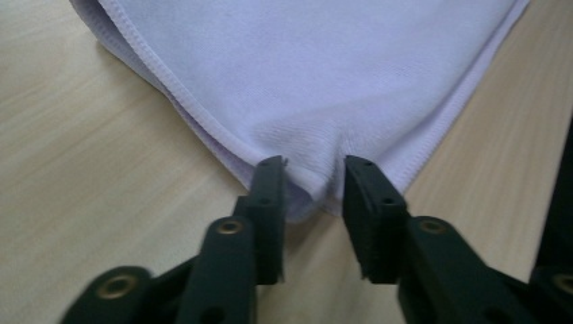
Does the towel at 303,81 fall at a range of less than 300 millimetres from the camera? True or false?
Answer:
True.
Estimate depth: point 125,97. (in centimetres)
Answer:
About 15.0 centimetres.
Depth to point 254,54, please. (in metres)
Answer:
About 0.160 metres.
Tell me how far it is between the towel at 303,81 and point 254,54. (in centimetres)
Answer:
About 3.1 centimetres.
